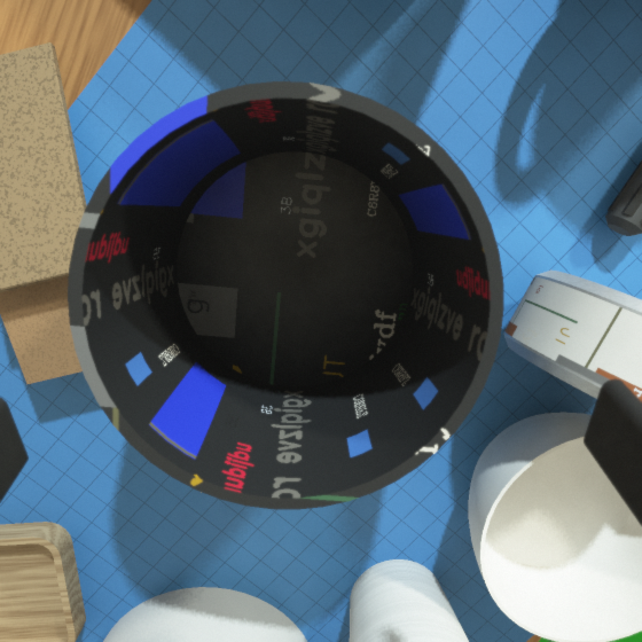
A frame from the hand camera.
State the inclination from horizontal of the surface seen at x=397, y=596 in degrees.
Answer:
84 degrees.
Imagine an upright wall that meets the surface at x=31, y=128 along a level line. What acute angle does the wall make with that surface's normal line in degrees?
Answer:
17 degrees.
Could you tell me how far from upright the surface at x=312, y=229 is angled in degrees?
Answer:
90 degrees.
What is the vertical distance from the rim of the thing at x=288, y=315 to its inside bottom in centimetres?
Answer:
8.8cm.
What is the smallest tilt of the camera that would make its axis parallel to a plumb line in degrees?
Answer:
13 degrees.
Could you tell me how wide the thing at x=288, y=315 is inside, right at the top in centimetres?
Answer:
11.3cm.
